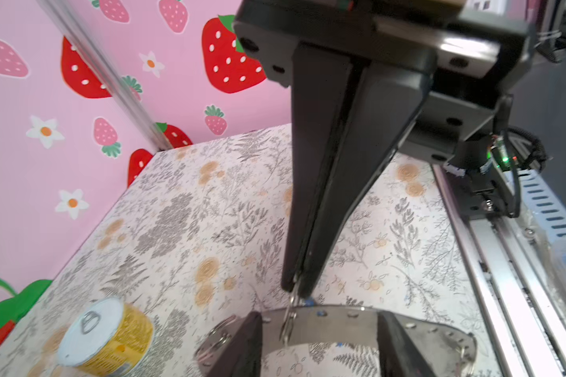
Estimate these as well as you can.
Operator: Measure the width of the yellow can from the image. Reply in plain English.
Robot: Probably around 0.096 metres.
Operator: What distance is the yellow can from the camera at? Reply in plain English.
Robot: Depth: 0.306 metres.
